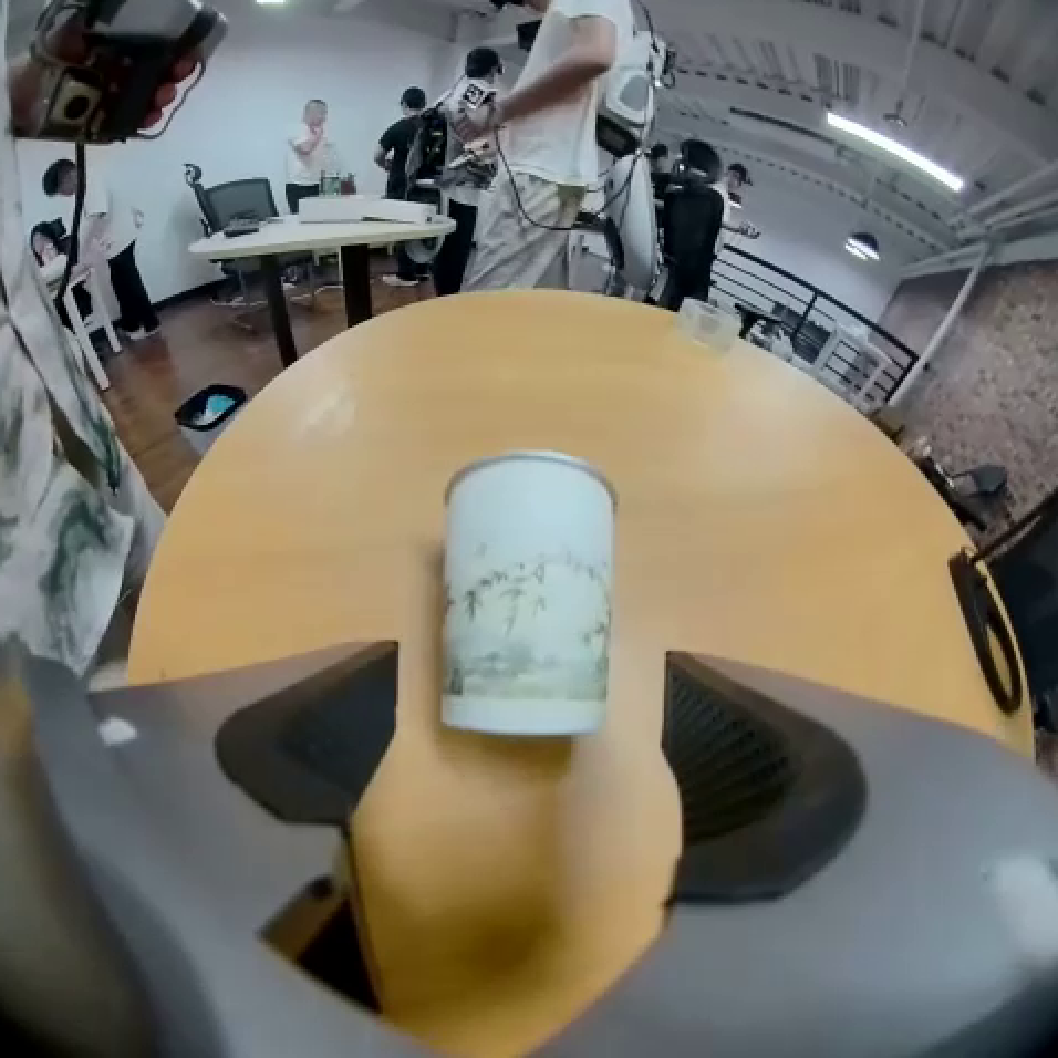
> Tell me the distance from the viewpoint to the cup at x=525, y=592.
Around 101 mm.
> How wide is the cup at x=525, y=592, so I know how far to open the claw?
Around 59 mm.
